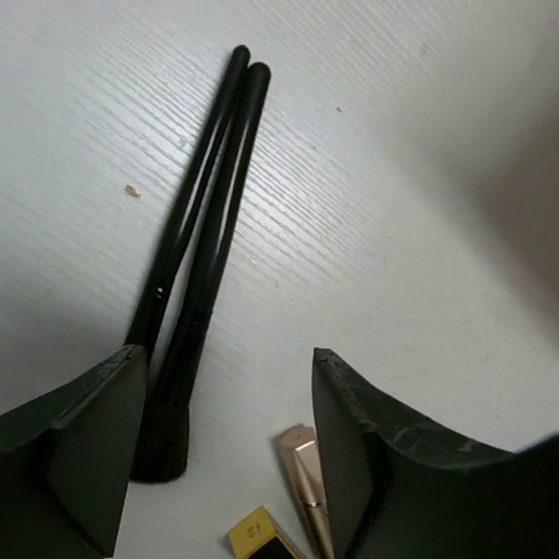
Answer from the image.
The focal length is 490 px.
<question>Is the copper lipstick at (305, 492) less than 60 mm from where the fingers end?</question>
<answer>no</answer>
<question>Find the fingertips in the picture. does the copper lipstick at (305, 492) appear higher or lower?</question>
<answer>lower</answer>
